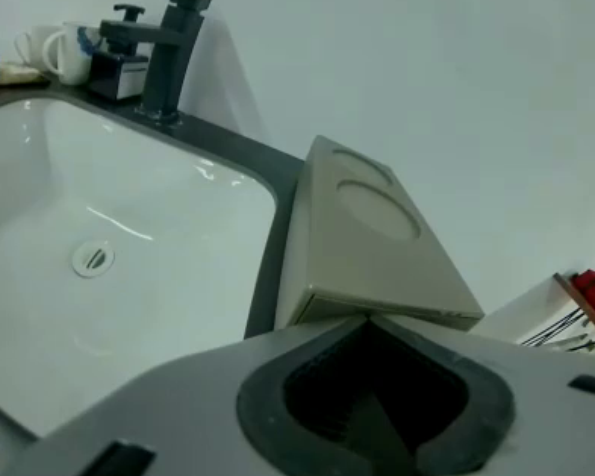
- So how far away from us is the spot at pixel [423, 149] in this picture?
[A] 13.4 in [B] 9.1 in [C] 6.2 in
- A
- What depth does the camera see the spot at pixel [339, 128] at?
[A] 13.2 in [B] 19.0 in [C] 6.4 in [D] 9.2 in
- A
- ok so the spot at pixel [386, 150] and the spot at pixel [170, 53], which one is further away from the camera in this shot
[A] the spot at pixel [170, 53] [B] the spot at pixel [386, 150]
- B
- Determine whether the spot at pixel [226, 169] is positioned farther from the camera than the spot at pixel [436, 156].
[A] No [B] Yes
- A
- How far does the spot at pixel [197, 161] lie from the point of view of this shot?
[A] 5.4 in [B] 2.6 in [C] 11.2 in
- C
